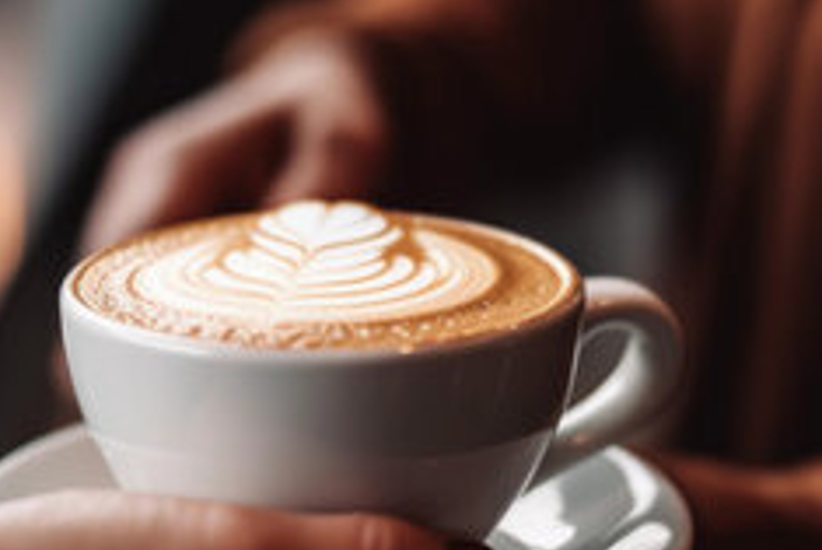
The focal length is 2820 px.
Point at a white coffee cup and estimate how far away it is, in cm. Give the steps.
Pixel: (369, 411)
Endpoints: (89, 418), (669, 390)
Size in the image = sqrt((669 - 89)^2 + (418 - 390)^2) = 581 px
Actual size ≈ 11.4 cm
Depth = focal length * actual size / size in the image = 2820 * 11.4 / 581 = 55.3 cm
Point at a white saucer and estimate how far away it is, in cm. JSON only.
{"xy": [536, 544], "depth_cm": 59.8}
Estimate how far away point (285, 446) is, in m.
0.550
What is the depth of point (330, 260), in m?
0.585
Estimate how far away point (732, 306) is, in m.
0.900
